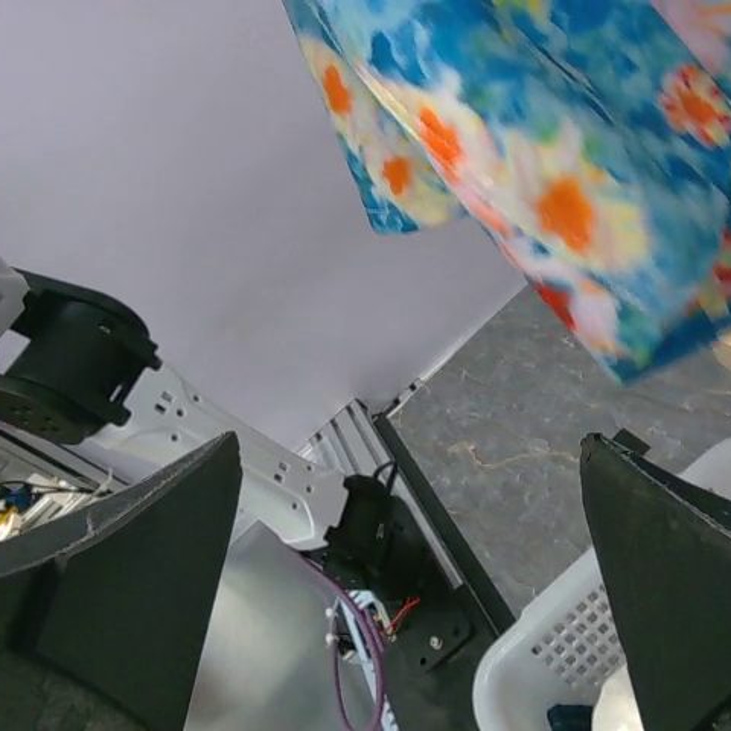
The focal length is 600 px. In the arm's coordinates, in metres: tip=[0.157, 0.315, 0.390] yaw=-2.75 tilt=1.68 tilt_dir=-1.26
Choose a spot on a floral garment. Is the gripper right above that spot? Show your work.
Floral garment: pixel (588, 169)
Going straight down, the gripper lands: below the image
Offset right in the image ≈ 0.067 m
Offset up in the image ≈ 0.043 m
Image right, in the arm's axes = (cos(yaw), sin(yaw)) = (cos(-2.75), sin(-2.75)) = (-0.924, -0.382)
Image up, in the arm's axes = (-sin(yaw), cos(yaw)) = (0.382, -0.924)
Move = offset right * image right + offset up * image up = 0.067 * (-0.924, -0.382) + 0.043 * (0.382, -0.924) = (-0.045, -0.065) m
Goal = tip + move = (0.157, 0.315) + (-0.045, -0.065) = (0.112, 0.250) m
Length of the move = sqrt((-0.045)^2 + (-0.065)^2) = 0.079 m
Lined up (within 0.02 m)? 0.079 >= 0.02, so no
